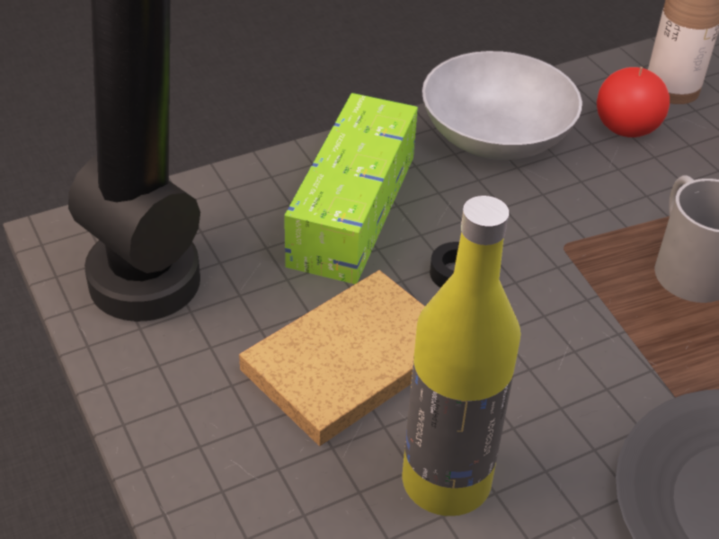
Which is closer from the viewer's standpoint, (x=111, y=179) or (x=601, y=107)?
(x=111, y=179)

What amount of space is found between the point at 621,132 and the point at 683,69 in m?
0.121

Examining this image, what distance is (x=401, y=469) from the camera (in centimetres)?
94.8

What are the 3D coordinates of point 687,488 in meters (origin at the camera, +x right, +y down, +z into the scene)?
(0.277, 0.184, 0.938)

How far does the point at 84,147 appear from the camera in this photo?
7.595 ft

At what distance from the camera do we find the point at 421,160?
1.250 meters

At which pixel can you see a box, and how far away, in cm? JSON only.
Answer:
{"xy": [339, 357], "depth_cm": 100.7}

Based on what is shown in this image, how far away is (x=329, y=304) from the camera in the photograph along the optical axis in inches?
41.45

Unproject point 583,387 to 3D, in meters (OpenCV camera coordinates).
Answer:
(0.205, 0.108, 1.019)

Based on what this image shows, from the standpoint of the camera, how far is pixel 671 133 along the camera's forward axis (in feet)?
4.268

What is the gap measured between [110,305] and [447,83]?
49.1cm

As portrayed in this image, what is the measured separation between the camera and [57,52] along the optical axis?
256.2 cm

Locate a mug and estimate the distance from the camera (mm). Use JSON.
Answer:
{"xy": [691, 242], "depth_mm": 1059}

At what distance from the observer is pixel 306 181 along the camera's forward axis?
1106 millimetres

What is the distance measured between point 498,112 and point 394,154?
0.223 metres

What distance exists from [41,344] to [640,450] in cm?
125.2

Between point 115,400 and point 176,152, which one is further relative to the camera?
point 176,152

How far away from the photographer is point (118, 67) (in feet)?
2.959

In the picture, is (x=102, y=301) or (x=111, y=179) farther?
(x=102, y=301)
